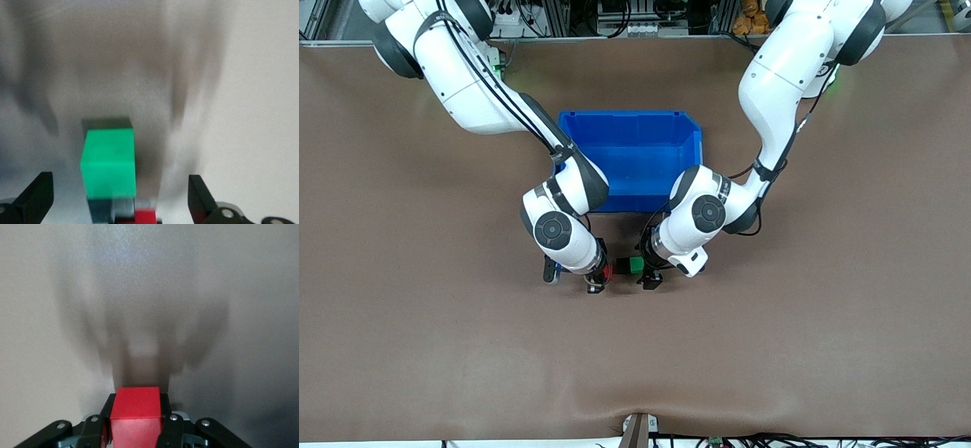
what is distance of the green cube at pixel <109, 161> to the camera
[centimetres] 14.6 centimeters.
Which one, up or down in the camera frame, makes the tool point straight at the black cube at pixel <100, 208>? Down.
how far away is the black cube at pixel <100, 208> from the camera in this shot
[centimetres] 16.6 centimeters.
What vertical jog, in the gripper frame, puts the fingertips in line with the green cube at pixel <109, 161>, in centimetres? Up 2.6 centimeters.
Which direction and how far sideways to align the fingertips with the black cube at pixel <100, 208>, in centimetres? Left 1.5 centimeters.
